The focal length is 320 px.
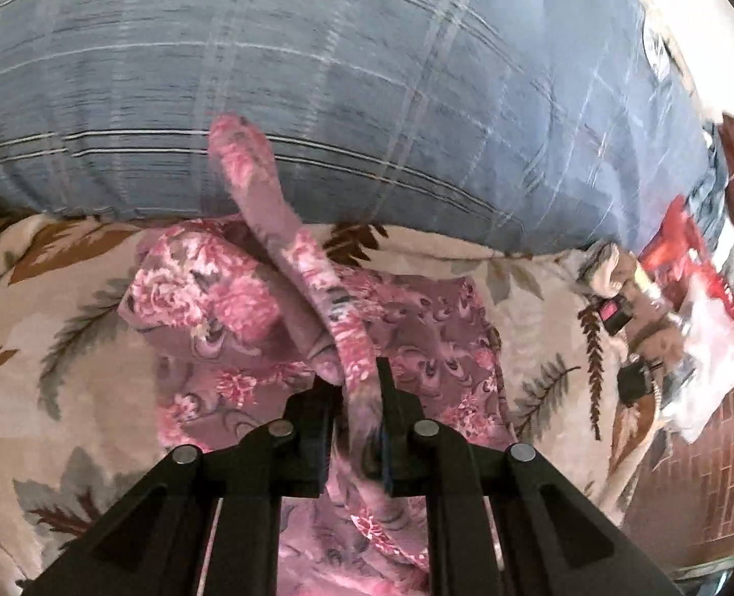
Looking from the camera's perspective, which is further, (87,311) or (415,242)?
(415,242)

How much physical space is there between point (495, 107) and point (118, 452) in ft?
1.308

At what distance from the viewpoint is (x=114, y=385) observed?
166 millimetres

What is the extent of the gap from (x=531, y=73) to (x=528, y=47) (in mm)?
25

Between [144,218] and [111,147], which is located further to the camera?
[144,218]

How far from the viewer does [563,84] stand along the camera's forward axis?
20.3 cm

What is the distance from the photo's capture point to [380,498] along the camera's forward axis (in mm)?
82

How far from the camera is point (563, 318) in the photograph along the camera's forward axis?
1.229 feet

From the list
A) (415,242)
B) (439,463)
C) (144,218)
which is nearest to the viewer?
(439,463)

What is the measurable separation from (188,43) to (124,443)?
275 millimetres

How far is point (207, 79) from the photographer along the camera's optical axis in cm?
15.7

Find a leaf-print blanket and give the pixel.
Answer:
(61, 361)

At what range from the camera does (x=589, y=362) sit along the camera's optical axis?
0.354 metres

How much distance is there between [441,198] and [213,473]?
0.957ft

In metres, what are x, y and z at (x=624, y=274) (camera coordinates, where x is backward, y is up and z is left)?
(-0.391, 0.033, -0.427)

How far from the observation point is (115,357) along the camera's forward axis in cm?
17.3

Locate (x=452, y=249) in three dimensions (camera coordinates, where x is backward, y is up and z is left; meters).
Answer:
(-0.343, 0.054, -0.096)

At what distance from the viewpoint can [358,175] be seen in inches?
10.02
